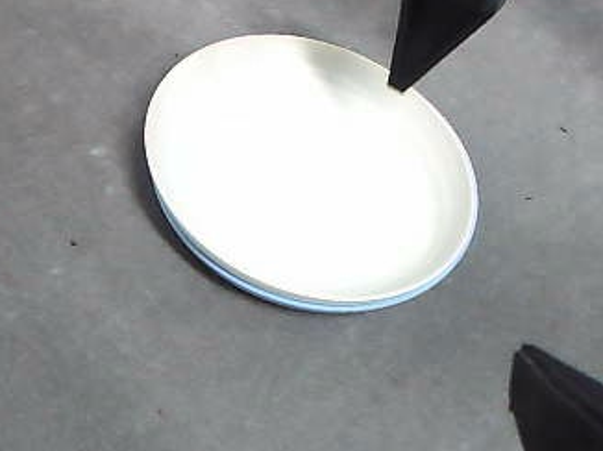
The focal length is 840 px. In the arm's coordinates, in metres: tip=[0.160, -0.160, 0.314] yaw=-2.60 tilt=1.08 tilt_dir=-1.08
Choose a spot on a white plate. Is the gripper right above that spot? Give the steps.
White plate: at (320, 185)
Where the gripper would land: below the picture
Gap right in the picture ≈ 0.097 m
Gap up in the picture ≈ 0.276 m
Picture right, in the arm's axes = (cos(yaw), sin(yaw)) = (cos(-2.60), sin(-2.60)) = (-0.857, -0.516)
Picture up, in the arm's axes = (-sin(yaw), cos(yaw)) = (0.516, -0.857)
Move = gap right × picture right + gap up × picture up = 0.097 × (-0.857, -0.516) + 0.276 × (0.516, -0.857) = (0.059, -0.287) m
Target = tip + move = (0.160, -0.160) + (0.059, -0.287) = (0.219, -0.447) m
Distance to move = √(0.059² + (-0.287)²) = 0.293 m
Lined up (within 0.02 m)? 0.293 ≥ 0.02, so no
